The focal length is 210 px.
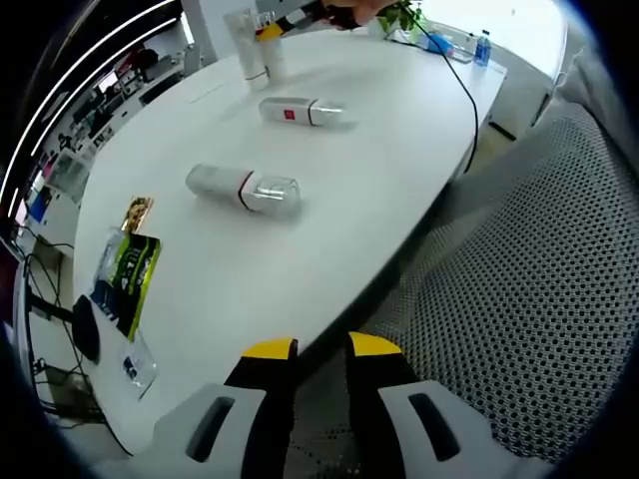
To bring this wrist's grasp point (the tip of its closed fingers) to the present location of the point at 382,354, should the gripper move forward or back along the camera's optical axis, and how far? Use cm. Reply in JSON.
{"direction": "back", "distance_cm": 4.2}

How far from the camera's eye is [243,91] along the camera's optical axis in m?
0.339

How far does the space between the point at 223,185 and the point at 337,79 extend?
31.9cm

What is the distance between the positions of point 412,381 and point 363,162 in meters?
0.189

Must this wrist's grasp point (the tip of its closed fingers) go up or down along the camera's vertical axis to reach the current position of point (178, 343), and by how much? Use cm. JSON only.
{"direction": "down", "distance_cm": 3.6}

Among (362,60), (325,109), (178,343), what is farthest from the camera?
(362,60)

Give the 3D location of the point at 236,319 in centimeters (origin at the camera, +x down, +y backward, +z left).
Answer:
(5.9, -13.9, 6.4)

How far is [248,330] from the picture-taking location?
135mm

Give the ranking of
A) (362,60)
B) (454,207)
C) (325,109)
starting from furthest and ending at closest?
(362,60) > (325,109) > (454,207)

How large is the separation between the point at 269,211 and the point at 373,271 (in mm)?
97

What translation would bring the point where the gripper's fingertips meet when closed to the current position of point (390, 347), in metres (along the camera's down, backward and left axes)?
(0.000, 0.037, -0.034)

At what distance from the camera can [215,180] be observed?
0.168 m

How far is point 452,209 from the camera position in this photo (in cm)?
16.9

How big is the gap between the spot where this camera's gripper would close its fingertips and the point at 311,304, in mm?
18

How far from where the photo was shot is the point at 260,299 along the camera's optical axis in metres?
0.145

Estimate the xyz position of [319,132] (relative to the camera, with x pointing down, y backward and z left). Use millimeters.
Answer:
(-128, -228, 5)

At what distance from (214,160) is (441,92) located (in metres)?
0.415

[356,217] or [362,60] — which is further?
[362,60]

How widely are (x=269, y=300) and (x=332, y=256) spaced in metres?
0.057

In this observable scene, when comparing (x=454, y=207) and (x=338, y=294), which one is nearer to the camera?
(x=338, y=294)

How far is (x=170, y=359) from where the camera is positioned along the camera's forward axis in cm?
12.3

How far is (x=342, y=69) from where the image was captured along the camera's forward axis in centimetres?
35.0

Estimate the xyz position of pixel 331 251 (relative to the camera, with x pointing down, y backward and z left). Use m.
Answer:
(0.009, -0.157, -0.006)

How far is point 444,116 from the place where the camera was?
0.241 m

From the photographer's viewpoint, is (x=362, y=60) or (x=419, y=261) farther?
(x=362, y=60)

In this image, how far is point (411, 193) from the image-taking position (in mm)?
177
